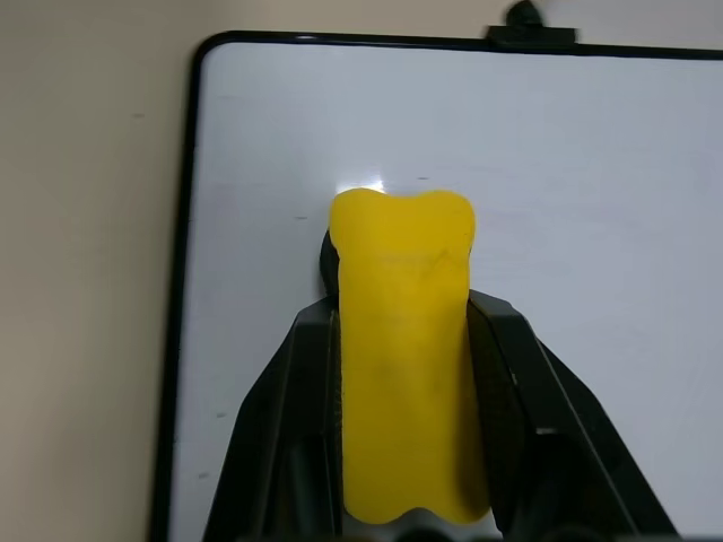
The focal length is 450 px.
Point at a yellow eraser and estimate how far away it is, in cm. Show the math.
Location: (406, 329)
Endpoints: (400, 197), (416, 508)
Apparent size = √((416 − 400)² + (508 − 197)²) = 311 px
Actual size ≈ 6.1 cm
Distance from the camera = focal length × actual size / apparent size = 450 × 6.1 / 311 = 8.8 cm
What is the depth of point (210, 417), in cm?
9.4
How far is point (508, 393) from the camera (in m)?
0.067
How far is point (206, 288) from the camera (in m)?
0.102
